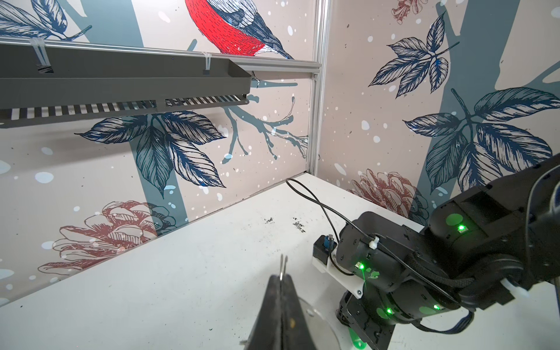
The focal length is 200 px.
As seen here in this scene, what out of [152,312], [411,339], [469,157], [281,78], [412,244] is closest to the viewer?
[412,244]

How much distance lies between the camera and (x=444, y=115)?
0.527 meters

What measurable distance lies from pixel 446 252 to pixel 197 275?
44.4cm

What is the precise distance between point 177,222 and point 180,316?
0.952ft

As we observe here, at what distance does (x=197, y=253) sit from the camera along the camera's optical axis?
48.8 cm

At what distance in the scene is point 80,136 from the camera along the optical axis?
0.414 meters

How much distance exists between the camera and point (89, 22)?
37.9cm

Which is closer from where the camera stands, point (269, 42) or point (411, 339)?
point (411, 339)

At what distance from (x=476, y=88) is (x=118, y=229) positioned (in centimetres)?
93.7

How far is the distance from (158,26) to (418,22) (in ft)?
2.115

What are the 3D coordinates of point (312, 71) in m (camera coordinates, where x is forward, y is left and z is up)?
(0.754, -0.129, 0.356)

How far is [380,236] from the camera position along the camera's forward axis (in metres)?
0.205

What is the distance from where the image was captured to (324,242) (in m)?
0.322

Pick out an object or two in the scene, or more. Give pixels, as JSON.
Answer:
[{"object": "keyring", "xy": [283, 270]}, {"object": "green tag", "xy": [355, 338]}]

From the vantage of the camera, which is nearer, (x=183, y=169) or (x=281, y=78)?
(x=183, y=169)

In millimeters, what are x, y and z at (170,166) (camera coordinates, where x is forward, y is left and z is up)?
(549, 302, 10)

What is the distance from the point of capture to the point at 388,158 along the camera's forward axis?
67.0 cm

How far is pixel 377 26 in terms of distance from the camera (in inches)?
23.26
